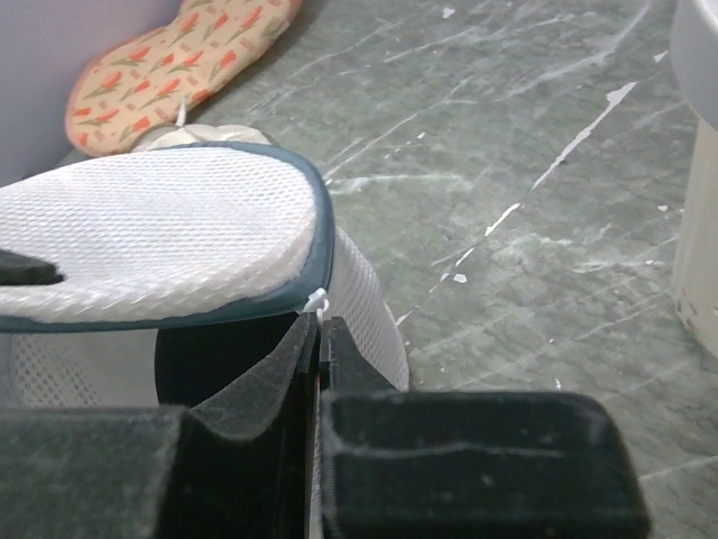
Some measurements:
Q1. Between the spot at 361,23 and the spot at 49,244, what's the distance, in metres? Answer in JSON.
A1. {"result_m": 0.412}

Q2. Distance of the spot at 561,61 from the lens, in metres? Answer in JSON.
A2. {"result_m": 0.358}

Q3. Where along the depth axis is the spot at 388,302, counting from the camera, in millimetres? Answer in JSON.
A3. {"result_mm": 329}

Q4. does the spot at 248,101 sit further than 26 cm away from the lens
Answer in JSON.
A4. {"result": true}

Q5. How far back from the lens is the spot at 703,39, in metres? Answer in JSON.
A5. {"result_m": 0.106}

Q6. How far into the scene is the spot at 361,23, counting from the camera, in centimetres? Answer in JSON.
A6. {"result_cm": 47.4}

